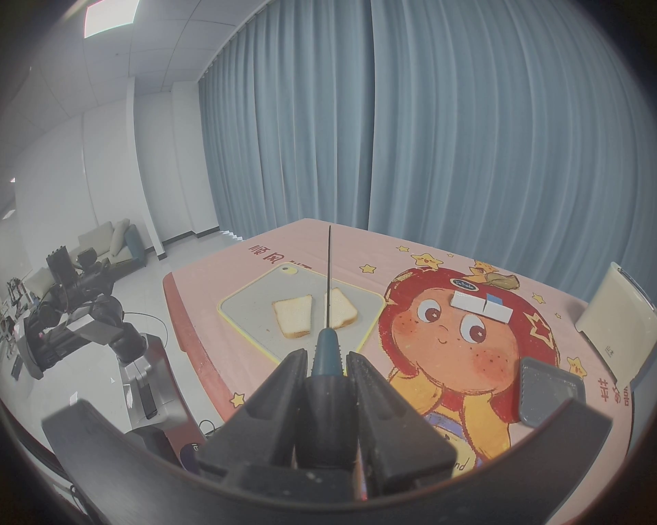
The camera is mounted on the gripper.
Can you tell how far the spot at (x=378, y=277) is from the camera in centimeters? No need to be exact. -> The spot at (x=378, y=277) sits 37 centimeters from the camera.
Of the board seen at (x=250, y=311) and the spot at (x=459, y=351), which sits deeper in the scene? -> Depth comparison of the board seen at (x=250, y=311) and the spot at (x=459, y=351): the farther is the board seen at (x=250, y=311).
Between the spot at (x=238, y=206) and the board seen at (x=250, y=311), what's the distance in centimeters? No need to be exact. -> A straight line from the spot at (x=238, y=206) to the board seen at (x=250, y=311) would be 237 centimeters long.
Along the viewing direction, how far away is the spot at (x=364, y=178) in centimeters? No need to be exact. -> The distance from the camera to the spot at (x=364, y=178) comes out to 101 centimeters.
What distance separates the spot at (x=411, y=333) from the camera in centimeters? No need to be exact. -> The camera sees the spot at (x=411, y=333) at a depth of 24 centimeters.
